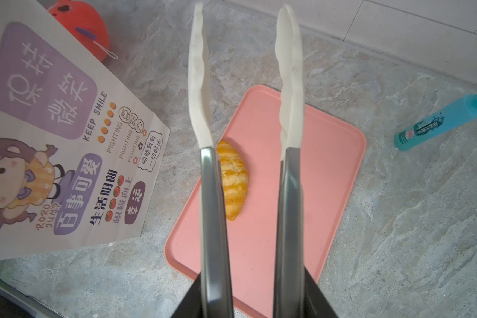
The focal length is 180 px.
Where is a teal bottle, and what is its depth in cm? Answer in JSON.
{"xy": [460, 112], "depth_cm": 26.1}
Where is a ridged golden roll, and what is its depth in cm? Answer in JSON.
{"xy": [234, 170], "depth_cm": 32.5}
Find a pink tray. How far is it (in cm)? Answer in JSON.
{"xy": [334, 142], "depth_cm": 37.8}
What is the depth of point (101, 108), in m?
0.23
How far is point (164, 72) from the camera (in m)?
0.43
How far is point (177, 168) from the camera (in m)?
0.38
